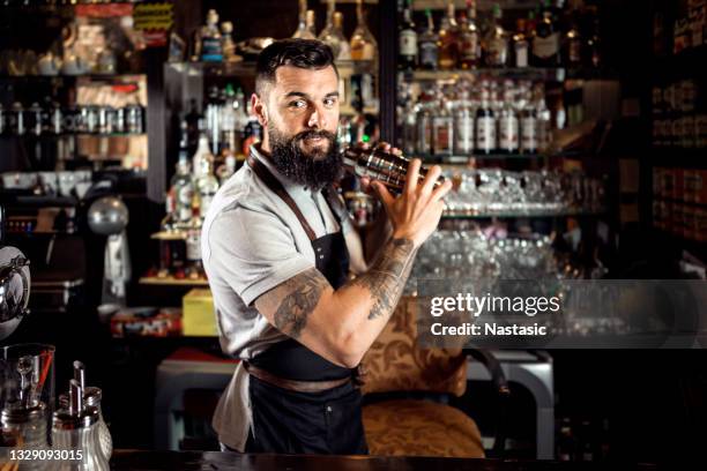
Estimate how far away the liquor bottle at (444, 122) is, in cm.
353.7
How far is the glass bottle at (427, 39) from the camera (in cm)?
350.4
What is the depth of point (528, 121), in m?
3.539
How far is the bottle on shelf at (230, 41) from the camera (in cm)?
358.0
